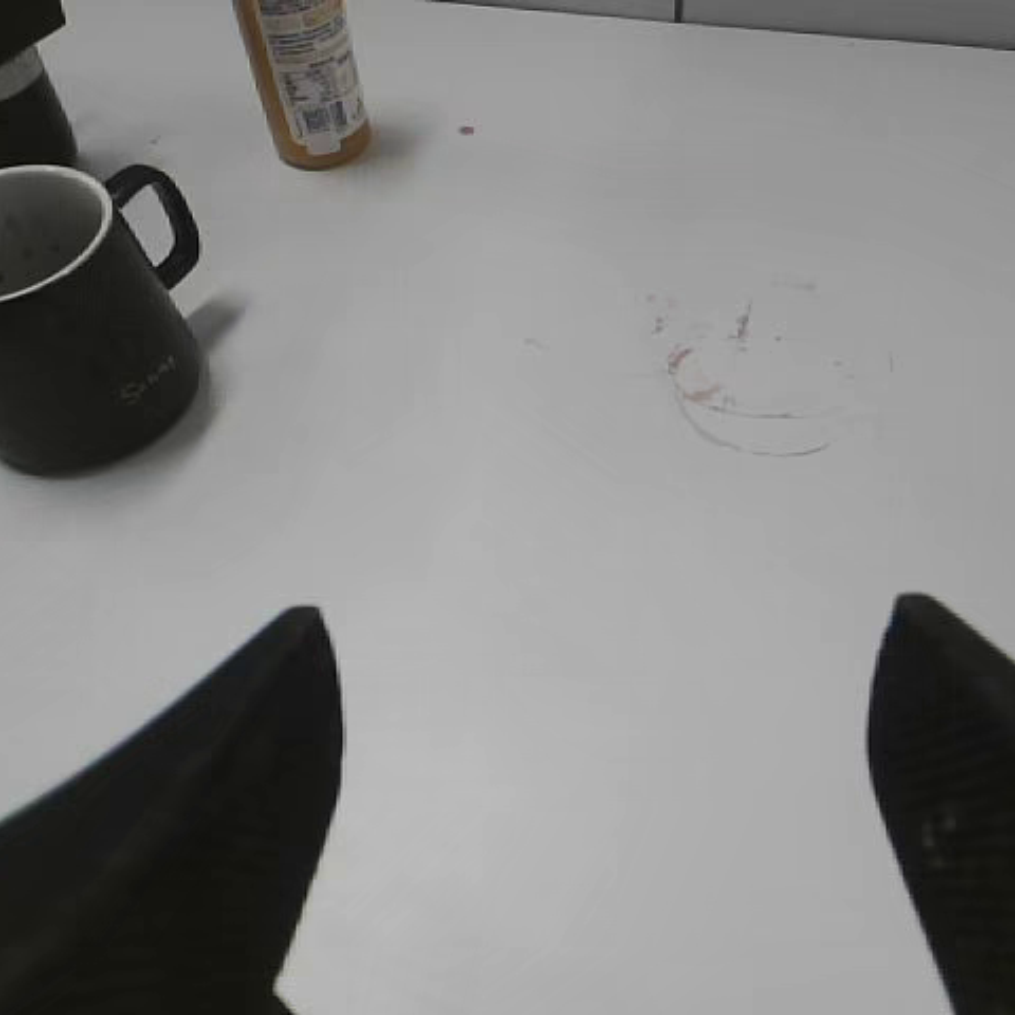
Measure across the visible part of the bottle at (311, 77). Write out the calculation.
Physical size ≈ 4.8 cm
Edges: (259, 89), (356, 68)
Apparent size = √((356 − 259)² + (89 − 68)²) = 99 px
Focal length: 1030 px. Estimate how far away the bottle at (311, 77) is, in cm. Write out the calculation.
Depth = focal length × physical size / apparent size = 1030 × 4.8 / 99 = 49.9 cm
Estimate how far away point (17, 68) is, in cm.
48.8
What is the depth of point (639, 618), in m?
0.368
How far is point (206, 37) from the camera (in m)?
0.631
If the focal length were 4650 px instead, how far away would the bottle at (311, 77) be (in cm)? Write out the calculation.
Depth = focal length × physical size / apparent size = 4650 × 4.8 / 99 = 225.5 cm
